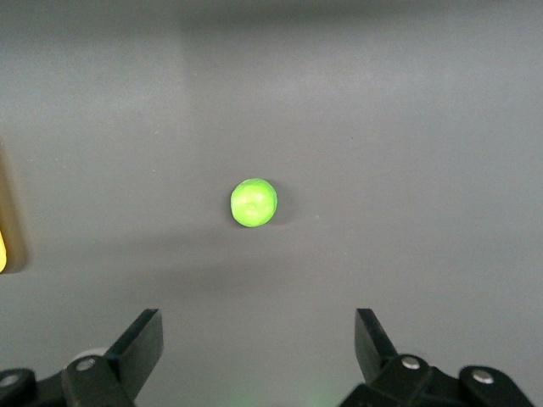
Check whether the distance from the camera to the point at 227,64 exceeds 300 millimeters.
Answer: Yep
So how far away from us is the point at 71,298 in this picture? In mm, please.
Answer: Its depth is about 608 millimeters.
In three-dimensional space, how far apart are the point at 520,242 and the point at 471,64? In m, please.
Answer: The distance is about 0.327 meters.
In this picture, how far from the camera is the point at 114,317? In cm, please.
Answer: Roughly 61.7 centimeters.
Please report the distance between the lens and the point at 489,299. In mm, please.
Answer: It's about 611 millimeters away.
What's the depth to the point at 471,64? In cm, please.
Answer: It's about 51.9 centimeters away.
